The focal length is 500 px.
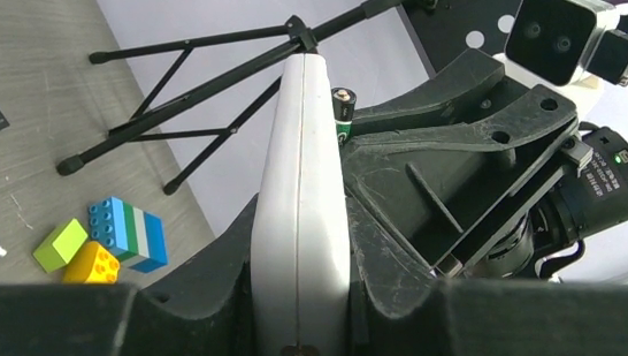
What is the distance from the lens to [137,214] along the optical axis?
2.001 feet

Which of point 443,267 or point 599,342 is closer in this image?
point 599,342

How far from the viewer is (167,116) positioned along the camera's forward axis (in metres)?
0.59

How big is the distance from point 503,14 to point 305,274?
617mm

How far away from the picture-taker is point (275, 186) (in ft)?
0.33

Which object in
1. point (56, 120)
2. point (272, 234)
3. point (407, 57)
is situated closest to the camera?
point (272, 234)

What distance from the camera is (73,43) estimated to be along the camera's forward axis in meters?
0.69

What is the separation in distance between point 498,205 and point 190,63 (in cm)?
70.8

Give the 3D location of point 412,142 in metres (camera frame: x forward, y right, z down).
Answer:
(0.192, 0.038, -0.014)

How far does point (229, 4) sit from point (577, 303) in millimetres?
856

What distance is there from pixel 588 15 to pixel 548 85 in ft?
0.13

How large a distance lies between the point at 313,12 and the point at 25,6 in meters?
0.42

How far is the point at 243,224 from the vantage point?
115mm

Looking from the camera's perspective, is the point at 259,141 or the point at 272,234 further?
the point at 259,141

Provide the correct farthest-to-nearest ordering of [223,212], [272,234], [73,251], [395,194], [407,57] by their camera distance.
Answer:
[223,212] > [407,57] > [73,251] > [395,194] > [272,234]

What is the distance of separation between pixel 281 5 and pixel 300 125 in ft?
2.45

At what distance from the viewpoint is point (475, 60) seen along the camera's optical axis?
0.25 meters

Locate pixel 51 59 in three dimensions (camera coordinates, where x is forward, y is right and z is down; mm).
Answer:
(621, -336, -152)

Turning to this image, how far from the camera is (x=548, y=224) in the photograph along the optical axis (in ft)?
0.98

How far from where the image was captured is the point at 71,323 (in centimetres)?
3.5

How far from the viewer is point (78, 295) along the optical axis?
0.120 ft

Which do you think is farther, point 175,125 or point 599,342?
point 175,125

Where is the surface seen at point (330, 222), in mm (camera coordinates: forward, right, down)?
(90, 3, 8)
